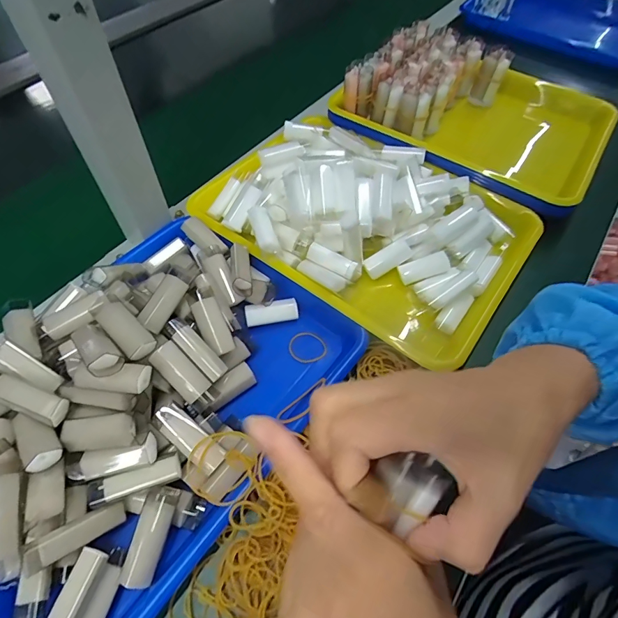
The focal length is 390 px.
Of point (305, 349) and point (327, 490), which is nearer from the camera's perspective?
point (327, 490)

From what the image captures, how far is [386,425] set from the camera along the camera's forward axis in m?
0.171

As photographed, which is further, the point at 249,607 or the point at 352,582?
the point at 249,607

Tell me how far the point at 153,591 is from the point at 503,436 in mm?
243

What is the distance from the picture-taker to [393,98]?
47.4 cm

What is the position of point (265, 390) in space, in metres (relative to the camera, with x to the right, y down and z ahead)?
(-0.038, 0.071, 0.343)

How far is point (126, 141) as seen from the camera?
32.9cm

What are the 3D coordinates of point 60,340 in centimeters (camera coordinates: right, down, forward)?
(-20.2, 2.5, 31.8)

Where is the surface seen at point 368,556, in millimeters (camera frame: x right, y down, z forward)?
(25, 103, 163)

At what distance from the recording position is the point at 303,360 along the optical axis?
361 millimetres

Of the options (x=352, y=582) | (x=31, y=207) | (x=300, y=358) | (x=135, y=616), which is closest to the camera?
(x=352, y=582)

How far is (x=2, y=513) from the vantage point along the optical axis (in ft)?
0.840

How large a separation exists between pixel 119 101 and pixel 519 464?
364mm

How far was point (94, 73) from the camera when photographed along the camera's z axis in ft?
0.924

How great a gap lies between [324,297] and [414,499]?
20.8 cm

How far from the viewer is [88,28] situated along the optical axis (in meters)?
0.265

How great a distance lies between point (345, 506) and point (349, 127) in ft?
1.519

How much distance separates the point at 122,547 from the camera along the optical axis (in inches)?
10.84

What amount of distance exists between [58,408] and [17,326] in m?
0.097

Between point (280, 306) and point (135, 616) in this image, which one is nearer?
point (135, 616)

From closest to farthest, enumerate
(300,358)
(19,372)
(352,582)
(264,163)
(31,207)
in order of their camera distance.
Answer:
(352,582) → (19,372) → (300,358) → (264,163) → (31,207)

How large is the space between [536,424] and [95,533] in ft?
0.925

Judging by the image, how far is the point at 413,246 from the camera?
1.336 ft
